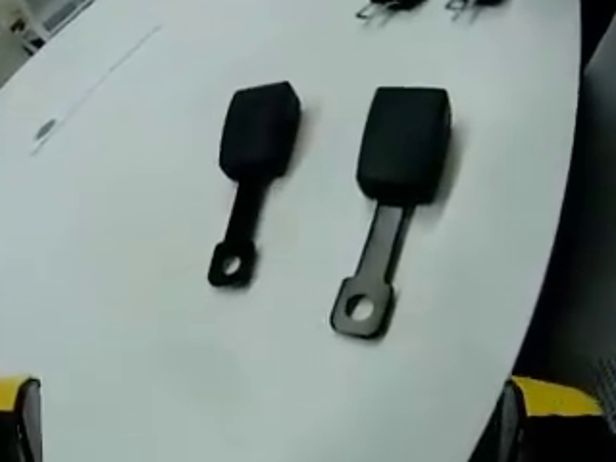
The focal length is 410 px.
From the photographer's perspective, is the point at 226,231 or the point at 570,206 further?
the point at 226,231

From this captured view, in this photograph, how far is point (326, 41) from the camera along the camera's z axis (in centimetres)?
36.5

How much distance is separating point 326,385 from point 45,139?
20.05 inches

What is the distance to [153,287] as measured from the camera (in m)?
0.27

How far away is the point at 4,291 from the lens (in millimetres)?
328

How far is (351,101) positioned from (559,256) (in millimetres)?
192

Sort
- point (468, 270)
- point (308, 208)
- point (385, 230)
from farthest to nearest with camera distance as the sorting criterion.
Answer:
1. point (308, 208)
2. point (385, 230)
3. point (468, 270)

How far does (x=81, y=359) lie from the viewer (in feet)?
0.84

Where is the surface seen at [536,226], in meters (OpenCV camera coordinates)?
(0.129, 0.001, 0.206)

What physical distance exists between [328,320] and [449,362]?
0.07 m

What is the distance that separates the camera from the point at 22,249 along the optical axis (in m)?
0.35

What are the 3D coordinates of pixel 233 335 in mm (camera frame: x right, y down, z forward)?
(-42, 62, 232)

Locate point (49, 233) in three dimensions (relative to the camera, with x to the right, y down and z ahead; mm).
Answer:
(-257, 9, 350)

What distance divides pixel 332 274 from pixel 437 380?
3.38 inches

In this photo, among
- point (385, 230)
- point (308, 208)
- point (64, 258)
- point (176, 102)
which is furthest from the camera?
point (176, 102)

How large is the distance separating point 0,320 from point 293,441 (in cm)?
30.8

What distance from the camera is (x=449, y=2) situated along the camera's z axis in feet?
1.11

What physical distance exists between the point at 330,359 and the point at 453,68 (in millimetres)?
234

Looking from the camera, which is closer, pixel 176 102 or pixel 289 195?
pixel 289 195

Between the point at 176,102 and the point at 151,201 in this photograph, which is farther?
the point at 176,102

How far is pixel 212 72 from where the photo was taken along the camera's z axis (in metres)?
0.40

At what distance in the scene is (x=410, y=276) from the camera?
218 millimetres

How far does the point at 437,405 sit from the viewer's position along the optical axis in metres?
0.18
